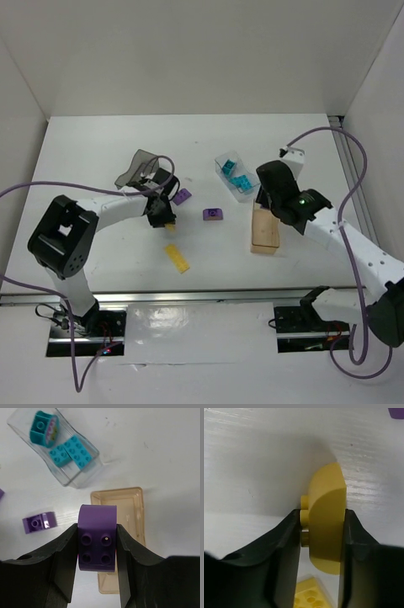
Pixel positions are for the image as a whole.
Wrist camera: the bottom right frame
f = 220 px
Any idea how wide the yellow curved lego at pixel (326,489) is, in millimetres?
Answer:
Around 25 millimetres, I'd say.
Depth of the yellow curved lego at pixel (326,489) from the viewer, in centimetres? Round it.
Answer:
11 centimetres from the camera.
